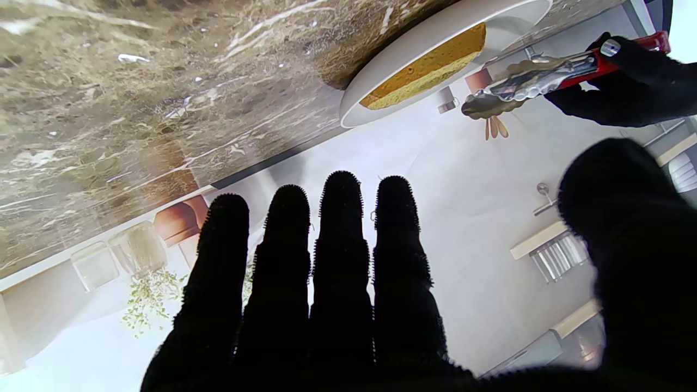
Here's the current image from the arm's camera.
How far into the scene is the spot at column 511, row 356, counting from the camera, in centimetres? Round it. about 67 cm
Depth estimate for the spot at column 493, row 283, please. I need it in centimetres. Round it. about 70 cm
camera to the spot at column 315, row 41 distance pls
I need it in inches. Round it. about 9 in
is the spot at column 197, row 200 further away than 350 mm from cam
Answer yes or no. yes
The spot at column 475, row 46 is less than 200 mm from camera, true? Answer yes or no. no
